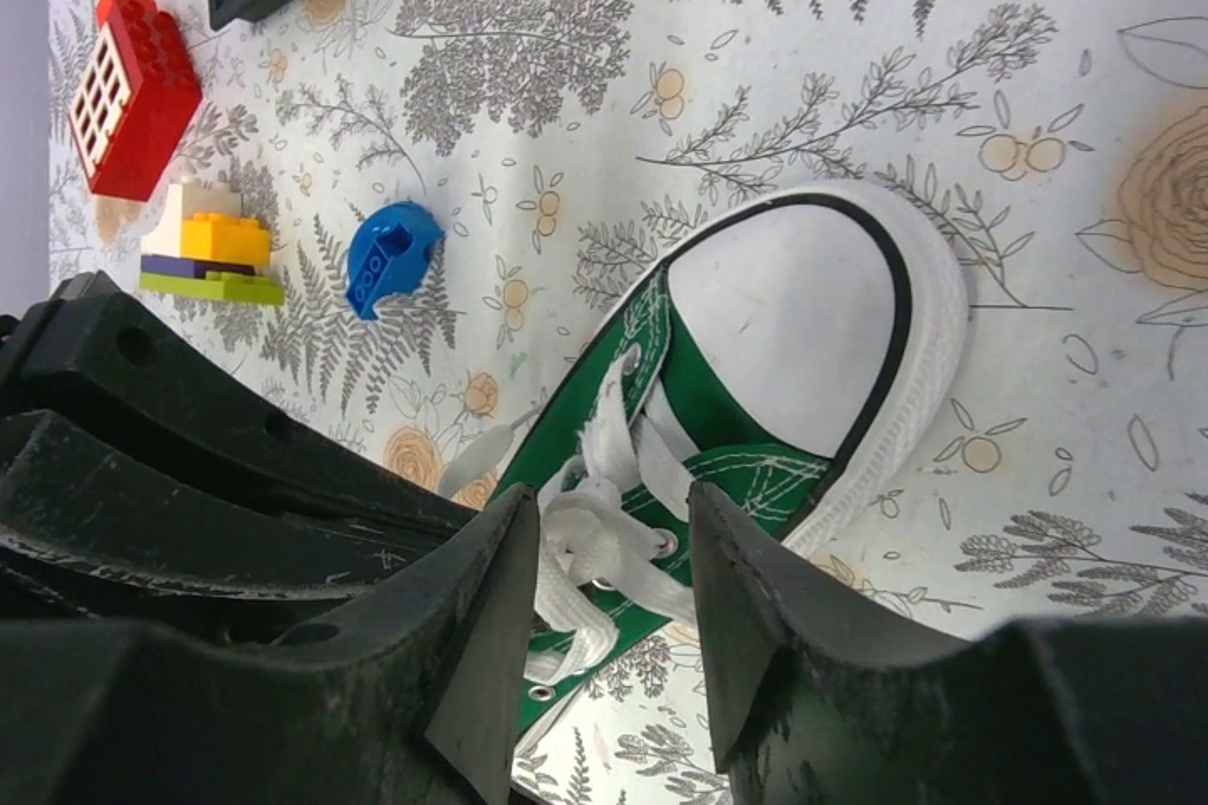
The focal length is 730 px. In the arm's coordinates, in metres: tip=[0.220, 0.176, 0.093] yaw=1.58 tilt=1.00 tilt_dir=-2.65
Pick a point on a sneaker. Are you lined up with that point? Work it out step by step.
Sneaker: at (759, 376)
Where the gripper would land, going straight down: (788, 461)
Offset right in the picture ≈ 0.011 m (as if seen from straight overhead; perspective puts the point's pixel left of the landing spot)
Offset up in the picture ≈ 0.026 m
Picture right, in the arm's axes = (cos(yaw), sin(yaw)) = (cos(1.58), sin(1.58)) = (-0.009, 1.000)
Picture up, in the arm's axes = (-sin(yaw), cos(yaw)) = (-1.000, -0.009)
Move = offset right × picture right + offset up × picture up = 0.011 × (-0.009, 1.000) + 0.026 × (-1.000, -0.009) = (-0.026, 0.011) m
New position = tip + move = (0.220, 0.176) + (-0.026, 0.011) = (0.194, 0.187) m
Length of the move = √((-0.026)² + 0.011²) = 0.028 m
Lined up (within 0.02 m)? 0.028 ≥ 0.02, so no
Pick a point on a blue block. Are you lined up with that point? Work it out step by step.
Blue block: at (398, 235)
Where the gripper would land, going straight down: (788, 461)
Offset right in the picture ≈ -0.165 m
Offset up in the picture ≈ 0.088 m
Picture right, in the arm's axes = (cos(yaw), sin(yaw)) = (cos(1.58), sin(1.58)) = (-0.009, 1.000)
Picture up, in the arm's axes = (-sin(yaw), cos(yaw)) = (-1.000, -0.009)
Move = offset right × picture right + offset up × picture up = -0.165 × (-0.009, 1.000) + 0.088 × (-1.000, -0.009) = (-0.087, -0.166) m
New position = tip + move = (0.220, 0.176) + (-0.087, -0.166) = (0.133, 0.010) m
Length of the move = √((-0.087)² + (-0.166)²) = 0.187 m
Lined up (within 0.02 m)? 0.187 ≥ 0.02, so no
